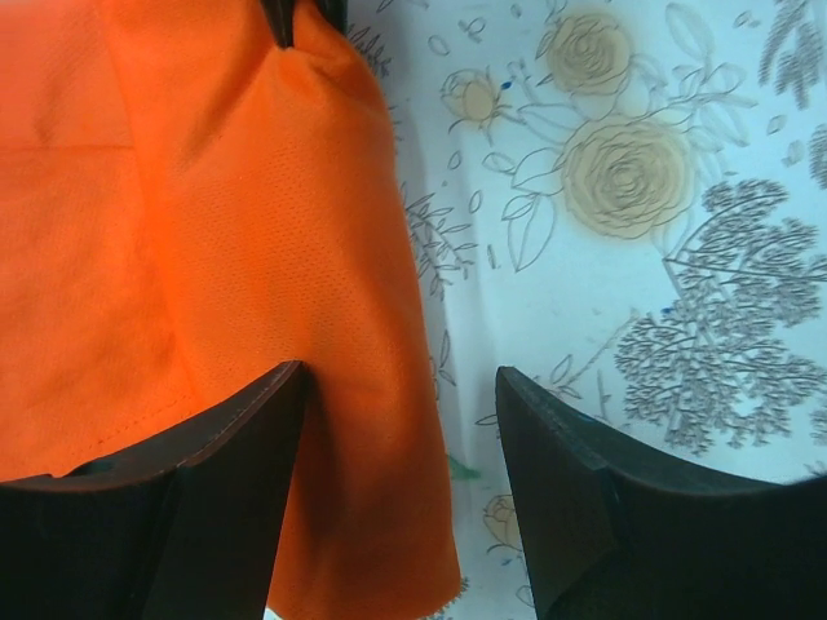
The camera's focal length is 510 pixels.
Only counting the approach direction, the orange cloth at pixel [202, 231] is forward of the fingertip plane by 3.3 centimetres.
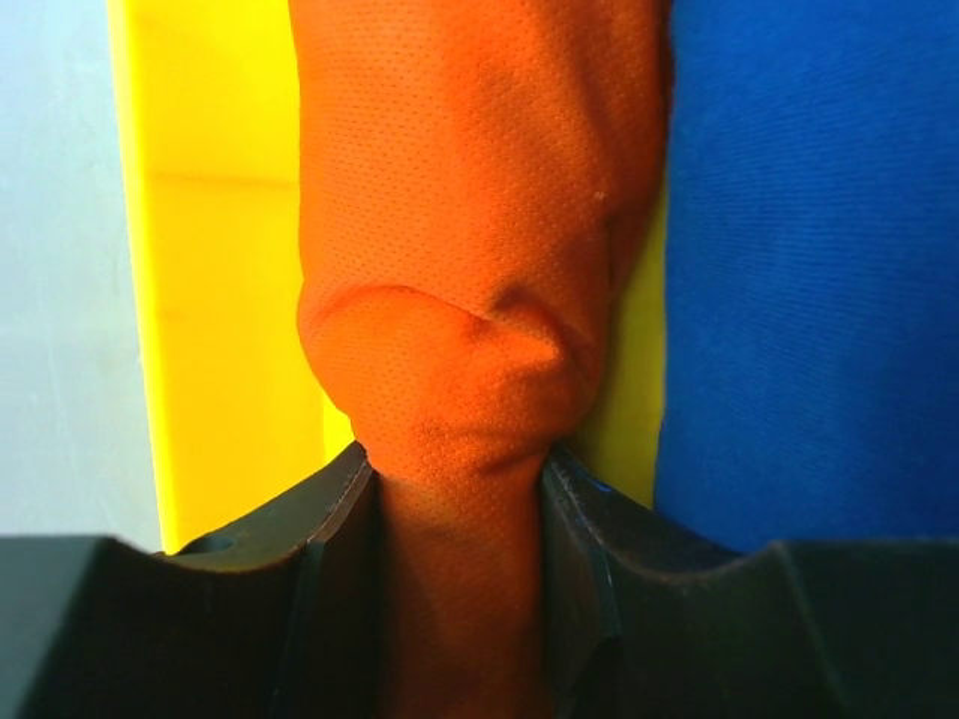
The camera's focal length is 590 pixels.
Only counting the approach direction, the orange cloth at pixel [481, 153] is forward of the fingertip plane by 0.6 centimetres.
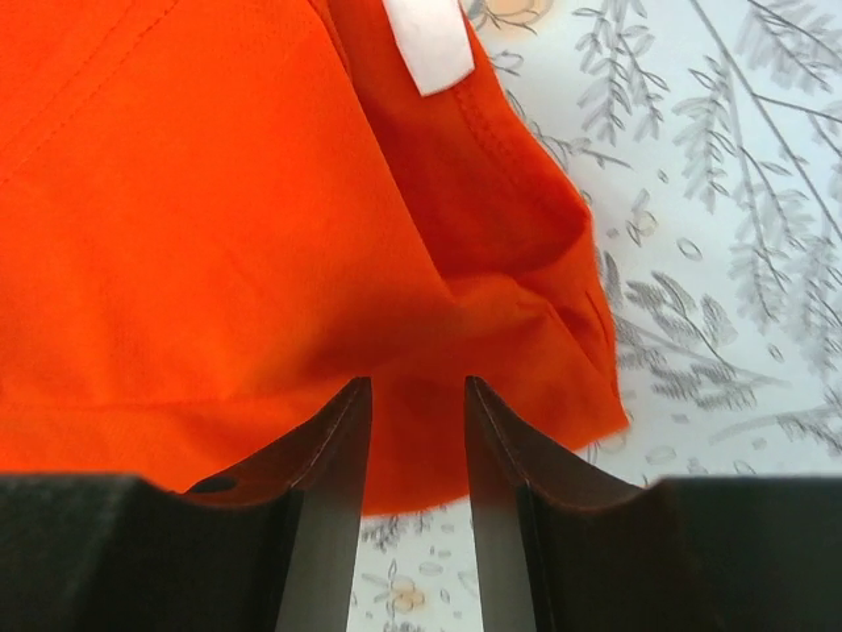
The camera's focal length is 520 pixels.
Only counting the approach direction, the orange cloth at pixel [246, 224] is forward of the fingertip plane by 3.7 centimetres.
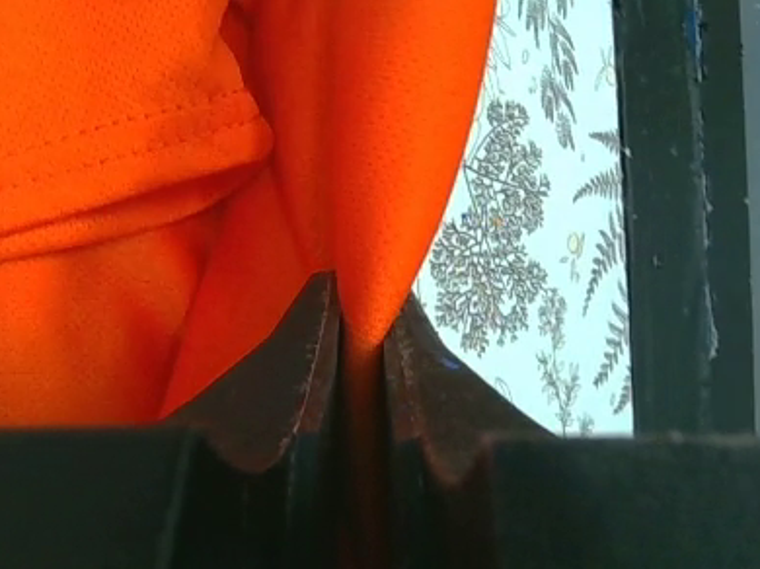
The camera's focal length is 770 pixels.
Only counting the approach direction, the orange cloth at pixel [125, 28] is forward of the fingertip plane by 3.7 centimetres.
